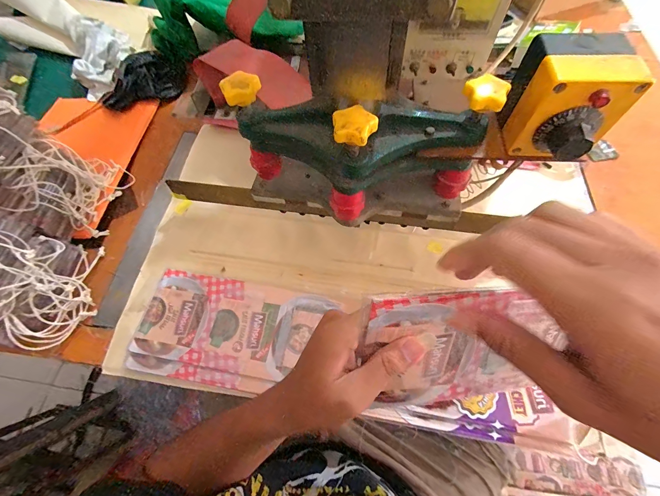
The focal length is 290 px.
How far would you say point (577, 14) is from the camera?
0.742m

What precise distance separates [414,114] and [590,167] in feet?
1.448

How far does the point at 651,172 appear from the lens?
1.662 feet

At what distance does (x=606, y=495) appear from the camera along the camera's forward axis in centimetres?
90.4

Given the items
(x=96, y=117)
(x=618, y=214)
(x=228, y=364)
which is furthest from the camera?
(x=96, y=117)

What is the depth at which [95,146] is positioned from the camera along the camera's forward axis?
0.607 meters

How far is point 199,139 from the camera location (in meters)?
0.570

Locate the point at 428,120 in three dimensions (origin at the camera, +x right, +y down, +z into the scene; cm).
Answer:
(9.5, -12.3, 28.3)

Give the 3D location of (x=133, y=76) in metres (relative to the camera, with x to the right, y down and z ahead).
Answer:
(-0.433, -0.377, 0.646)

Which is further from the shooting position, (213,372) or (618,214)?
(618,214)

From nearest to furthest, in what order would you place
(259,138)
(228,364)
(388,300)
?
(388,300) → (259,138) → (228,364)

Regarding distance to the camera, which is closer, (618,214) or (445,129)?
(445,129)

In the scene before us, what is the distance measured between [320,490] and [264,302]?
23.9 cm

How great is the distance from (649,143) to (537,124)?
488 millimetres

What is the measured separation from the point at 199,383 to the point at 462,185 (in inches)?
16.21

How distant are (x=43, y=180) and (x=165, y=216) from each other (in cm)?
16.7

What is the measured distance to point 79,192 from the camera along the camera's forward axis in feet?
1.618

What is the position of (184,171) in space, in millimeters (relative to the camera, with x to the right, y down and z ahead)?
(-278, -147, 559)

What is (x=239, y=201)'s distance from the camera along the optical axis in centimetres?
48.7

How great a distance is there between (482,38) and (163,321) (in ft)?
2.061

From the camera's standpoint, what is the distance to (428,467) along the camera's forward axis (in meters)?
0.460

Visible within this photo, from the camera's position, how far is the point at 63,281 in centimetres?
44.1

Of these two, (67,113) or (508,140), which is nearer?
(508,140)
